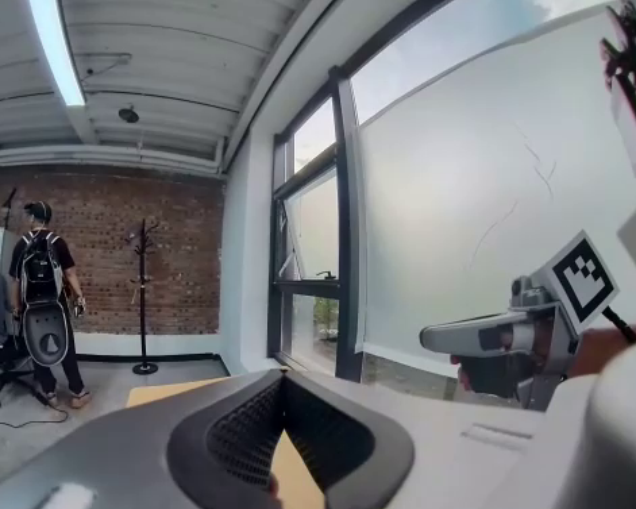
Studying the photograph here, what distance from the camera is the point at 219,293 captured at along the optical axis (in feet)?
8.300

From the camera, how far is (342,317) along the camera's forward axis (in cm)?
102.0

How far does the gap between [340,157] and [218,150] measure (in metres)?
1.964

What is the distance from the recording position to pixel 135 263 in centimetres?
189.9

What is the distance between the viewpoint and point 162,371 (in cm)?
169.2

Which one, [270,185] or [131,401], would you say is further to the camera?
[270,185]

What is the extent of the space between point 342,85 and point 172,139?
2.308 meters

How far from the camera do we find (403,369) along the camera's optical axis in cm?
89.0

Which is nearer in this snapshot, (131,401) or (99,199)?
(131,401)

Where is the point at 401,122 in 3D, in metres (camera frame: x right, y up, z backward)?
(0.448, 0.679, -0.950)

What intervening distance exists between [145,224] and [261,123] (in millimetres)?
1873

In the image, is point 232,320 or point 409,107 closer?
point 409,107

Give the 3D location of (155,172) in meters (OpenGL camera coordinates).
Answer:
(-2.124, 1.167, -2.129)

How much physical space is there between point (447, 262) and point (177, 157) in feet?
9.023

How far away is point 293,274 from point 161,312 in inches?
71.14

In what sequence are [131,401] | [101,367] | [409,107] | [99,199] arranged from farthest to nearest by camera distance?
[99,199]
[101,367]
[409,107]
[131,401]

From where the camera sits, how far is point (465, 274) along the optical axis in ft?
2.327

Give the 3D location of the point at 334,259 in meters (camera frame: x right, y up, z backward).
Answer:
(0.115, -0.037, -1.440)

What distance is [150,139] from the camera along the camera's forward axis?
6.480 feet

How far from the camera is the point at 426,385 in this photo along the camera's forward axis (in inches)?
31.52

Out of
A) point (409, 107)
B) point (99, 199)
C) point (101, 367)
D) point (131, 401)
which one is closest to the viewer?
point (131, 401)

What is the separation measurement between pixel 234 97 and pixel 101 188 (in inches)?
79.33

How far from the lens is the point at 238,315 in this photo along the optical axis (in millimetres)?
1672
